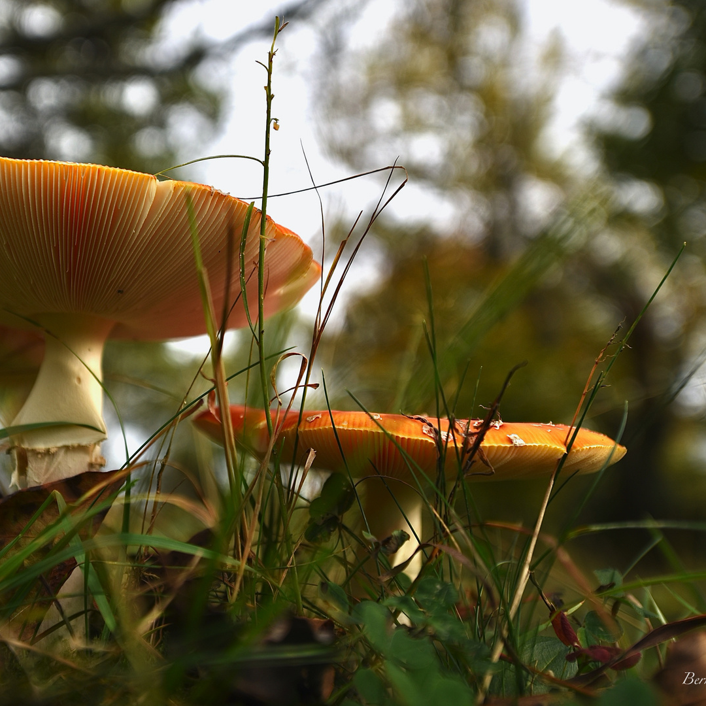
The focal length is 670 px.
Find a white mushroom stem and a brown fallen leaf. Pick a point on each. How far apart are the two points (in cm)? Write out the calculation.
White mushroom stem: pixel (63, 402), depth ≈ 22.3 cm
Brown fallen leaf: pixel (15, 522), depth ≈ 17.2 cm
Offset across the image ≈ 2.7 cm
Depth offset = 22.3 − 17.2 = 5.1 cm
Distance = √(offset across the image² + depth offset²) = √(2.7² + 5.1²) = 5.8 cm
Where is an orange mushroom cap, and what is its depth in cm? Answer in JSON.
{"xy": [74, 242], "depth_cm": 18.7}
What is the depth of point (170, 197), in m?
0.173
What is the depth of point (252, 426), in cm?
19.5
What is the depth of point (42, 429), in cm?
21.7
